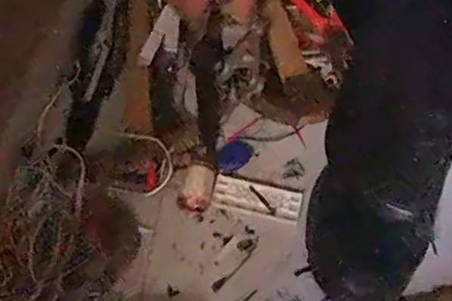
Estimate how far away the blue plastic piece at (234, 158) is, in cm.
55.0
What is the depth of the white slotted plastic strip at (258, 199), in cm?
52.8
